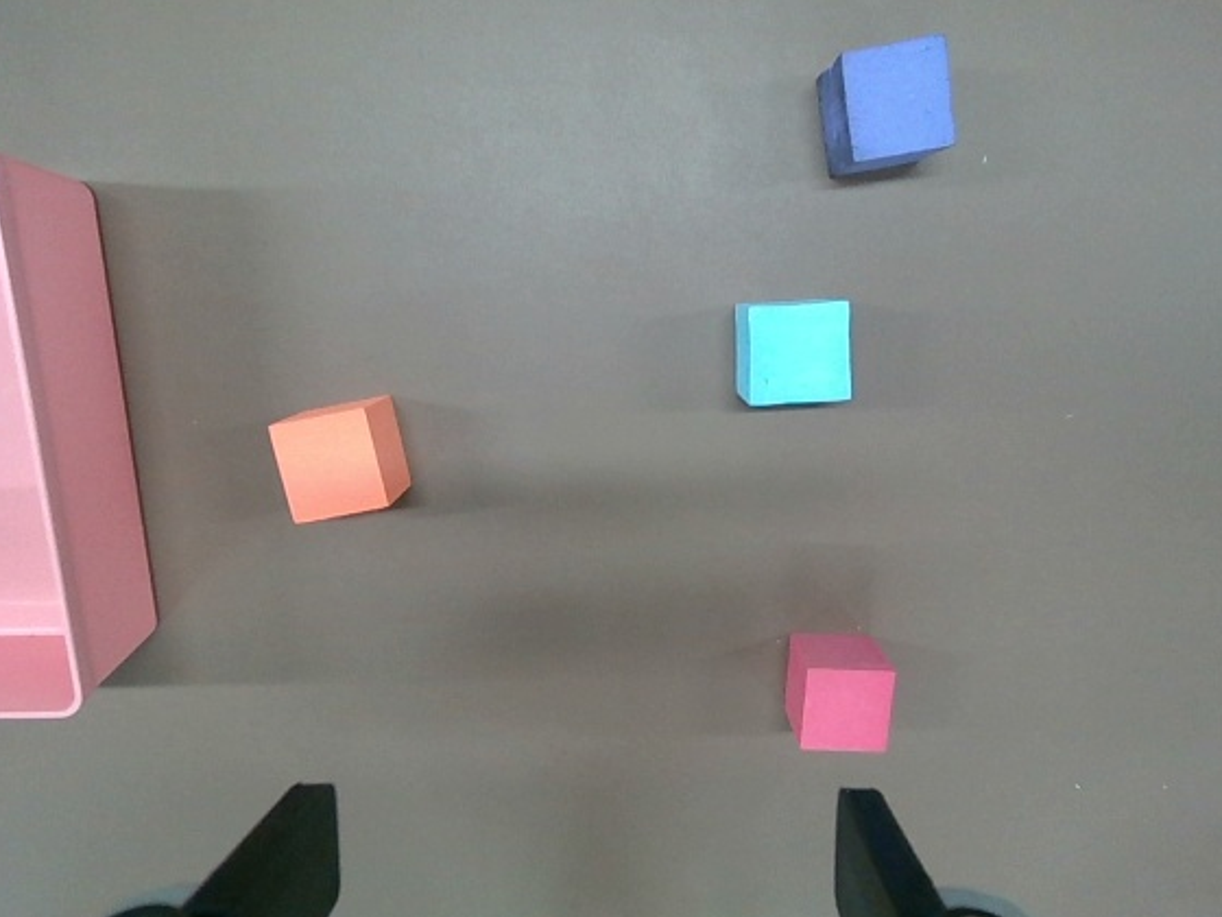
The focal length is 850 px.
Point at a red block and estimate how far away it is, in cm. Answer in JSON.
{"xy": [839, 673], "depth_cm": 55.1}
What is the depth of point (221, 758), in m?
0.624
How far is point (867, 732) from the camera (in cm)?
56.0
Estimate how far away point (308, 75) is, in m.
0.515
